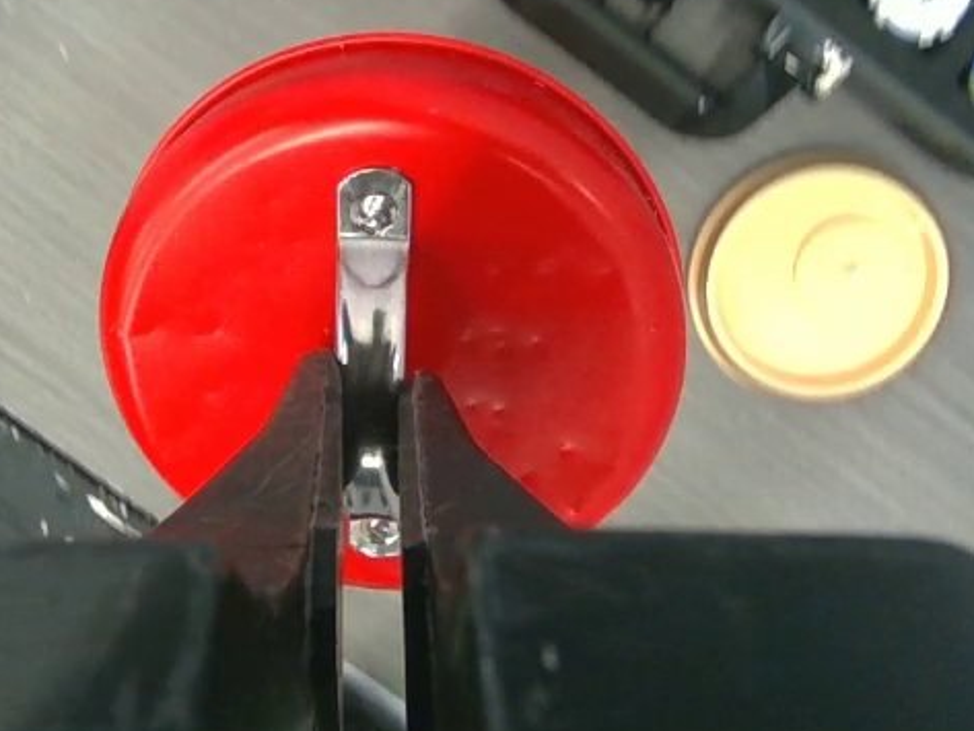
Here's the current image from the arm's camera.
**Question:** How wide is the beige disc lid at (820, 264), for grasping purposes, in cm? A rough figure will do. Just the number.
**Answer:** 11

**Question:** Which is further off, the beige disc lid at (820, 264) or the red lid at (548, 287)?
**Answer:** beige disc lid

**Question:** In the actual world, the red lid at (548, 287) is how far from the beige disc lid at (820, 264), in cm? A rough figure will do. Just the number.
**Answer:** 30

